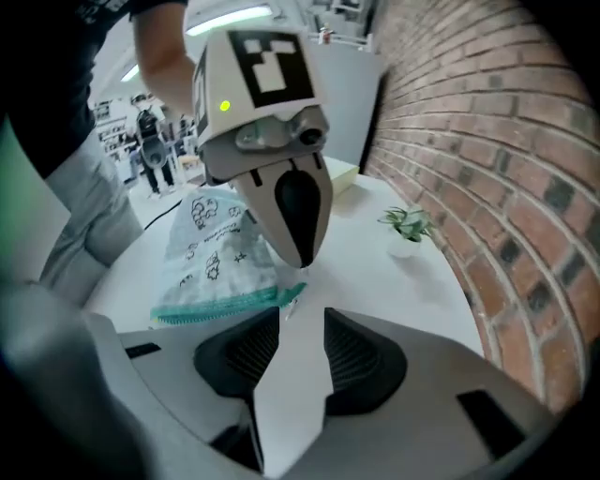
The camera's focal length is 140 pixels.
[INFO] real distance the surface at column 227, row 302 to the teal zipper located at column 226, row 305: 0.1 inches
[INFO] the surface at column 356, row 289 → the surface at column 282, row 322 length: 3.9 inches
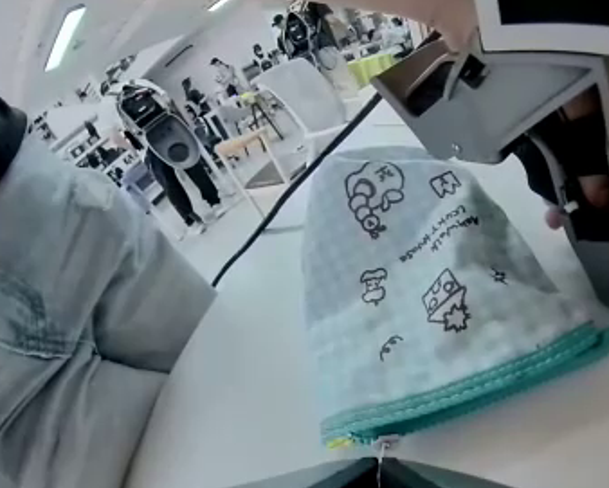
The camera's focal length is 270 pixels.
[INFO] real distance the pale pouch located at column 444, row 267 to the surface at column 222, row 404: 6.6 inches
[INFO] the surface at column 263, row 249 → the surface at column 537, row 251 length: 9.5 inches
